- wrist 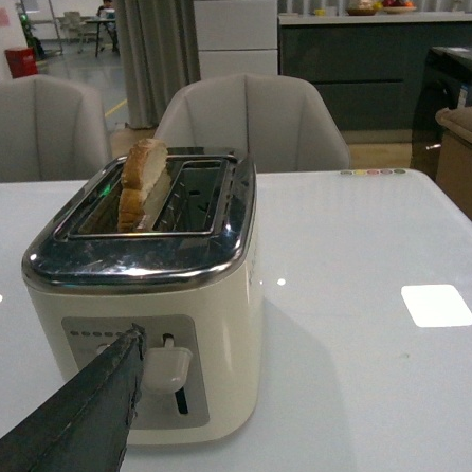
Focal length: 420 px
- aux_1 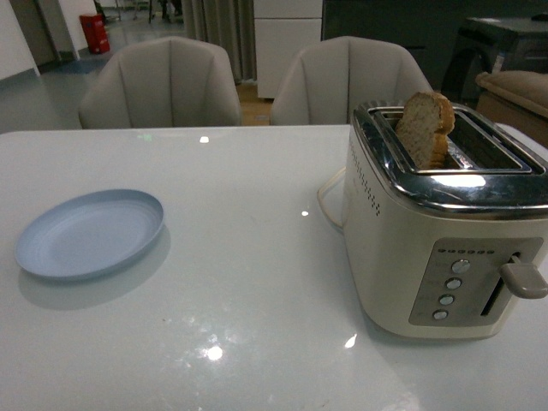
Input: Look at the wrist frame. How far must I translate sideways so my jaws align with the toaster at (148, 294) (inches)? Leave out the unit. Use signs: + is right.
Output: -3.1
